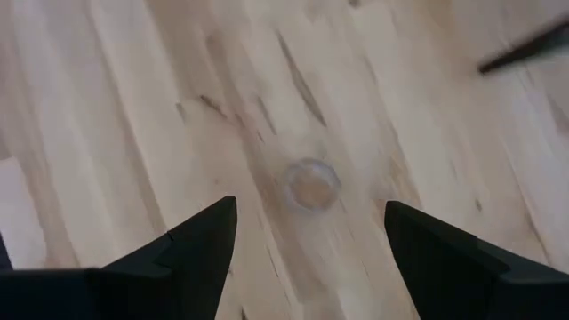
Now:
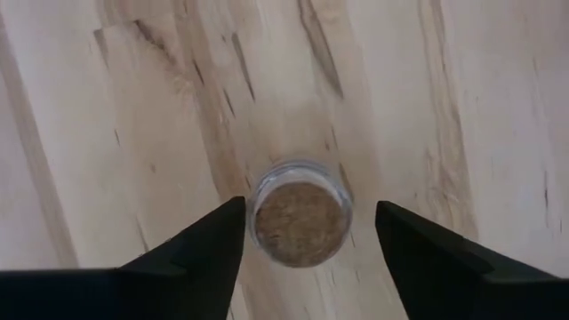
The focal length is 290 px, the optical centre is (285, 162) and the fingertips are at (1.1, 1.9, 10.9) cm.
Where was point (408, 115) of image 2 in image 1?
[364, 130]
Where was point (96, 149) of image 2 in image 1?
[180, 172]
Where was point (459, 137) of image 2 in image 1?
[396, 139]
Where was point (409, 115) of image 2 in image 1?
[365, 130]
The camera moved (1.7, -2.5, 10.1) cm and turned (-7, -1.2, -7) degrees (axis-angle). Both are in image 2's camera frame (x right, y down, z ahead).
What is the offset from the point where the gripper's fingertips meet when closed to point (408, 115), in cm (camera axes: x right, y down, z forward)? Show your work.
In image 1: (364, 130)
Lens distortion: small
Without the rotation = (364, 130) rotated by (7, 1.2, 7) degrees = (378, 104)
Shift in x = 378 - 408 = -30 px
Pixels from centre = 378 - 285 = 93 px
Depth = (focal length · move right - pixels from centre · move ahead) / shift = (290 · 1.7 - 93 · 10.1) / (-30) = (493 - 939.3) / (-30) = -446.3 / (-30) = 14.9 cm
Right of the camera = (x - centre x) · depth / focal length = (408 - 285) · 14.9 / 290 = 6.3 cm
Down from the camera = (y - centre y) · depth / focal length = (115 - 162) · 14.9 / 290 = -2.4 cm
Offset = (right, down, depth) - fingertips = (6.3, -2.4, 14.9) - (1.1, 1.9, 10.9) = (5.2, -4.3, 4.0) cm
Between the fingers? no
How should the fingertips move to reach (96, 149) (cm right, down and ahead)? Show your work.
In image 1: (180, 172)
Lens distortion: small
Without the rotation = (180, 172) rotated by (7, 1.2, 7) degrees = (188, 124)
Shift in x = 188 - 96 = 92 px
Pixels from centre = 188 - 285 = -97 px
Depth = (focal length · move right - pixels from centre · move ahead) / shift = (290 · 1.7 - (-97) · 10.1) / 92 = (493 - (-979.7)) / 92 = 1472.7 / 92 = 16.0 cm
Right of the camera ≈ -10.6 cm
Down from the camera ≈ -0.7 cm
Offset = (right, down, depth) - fingertips = (-10.6, -0.7, 16.0) - (1.1, 1.9, 10.9) = (-11.7, -2.6, 5.1) cm
Between the fingers? no
